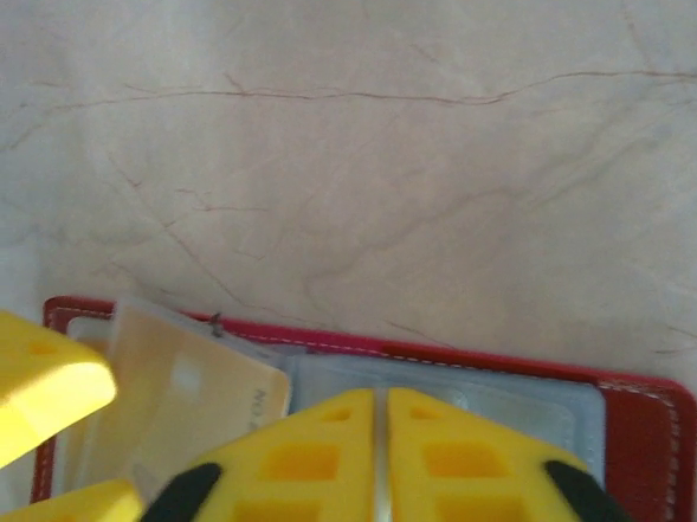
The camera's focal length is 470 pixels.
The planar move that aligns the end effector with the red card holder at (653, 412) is 50 mm to the right and 7 mm up.
